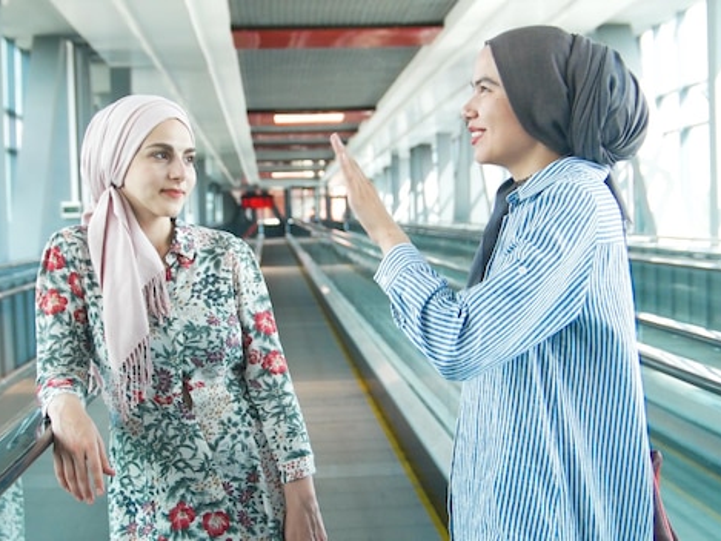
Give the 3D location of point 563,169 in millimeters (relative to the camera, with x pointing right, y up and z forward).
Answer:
(359, 178, 1599)

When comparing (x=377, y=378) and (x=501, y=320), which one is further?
(x=377, y=378)

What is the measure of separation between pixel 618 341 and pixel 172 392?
3.26 feet

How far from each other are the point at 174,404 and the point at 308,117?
89.2ft

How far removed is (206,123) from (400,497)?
22812mm

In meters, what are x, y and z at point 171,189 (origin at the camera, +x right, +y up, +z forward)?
(-0.45, 0.19, 2.11)

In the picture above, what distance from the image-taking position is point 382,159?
1760 inches

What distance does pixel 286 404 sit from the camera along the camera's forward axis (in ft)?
6.99

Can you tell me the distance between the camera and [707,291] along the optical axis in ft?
26.5

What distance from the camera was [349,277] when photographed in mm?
12378

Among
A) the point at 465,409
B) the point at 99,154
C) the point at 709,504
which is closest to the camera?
the point at 465,409

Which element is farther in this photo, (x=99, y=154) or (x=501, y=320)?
(x=99, y=154)

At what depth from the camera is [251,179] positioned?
2332 inches

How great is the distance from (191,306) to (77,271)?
0.88ft

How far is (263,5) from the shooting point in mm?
14380

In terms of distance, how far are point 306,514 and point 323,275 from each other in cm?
1572

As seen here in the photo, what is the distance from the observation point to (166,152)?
215cm

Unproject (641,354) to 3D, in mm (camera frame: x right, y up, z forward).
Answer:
(1028, -306, 3312)

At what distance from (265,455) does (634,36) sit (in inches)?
652

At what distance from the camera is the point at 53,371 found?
76.1 inches

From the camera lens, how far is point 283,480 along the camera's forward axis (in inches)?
83.0

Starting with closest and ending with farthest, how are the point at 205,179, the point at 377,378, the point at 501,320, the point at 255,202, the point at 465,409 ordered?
1. the point at 501,320
2. the point at 465,409
3. the point at 377,378
4. the point at 205,179
5. the point at 255,202

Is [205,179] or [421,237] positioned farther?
[205,179]
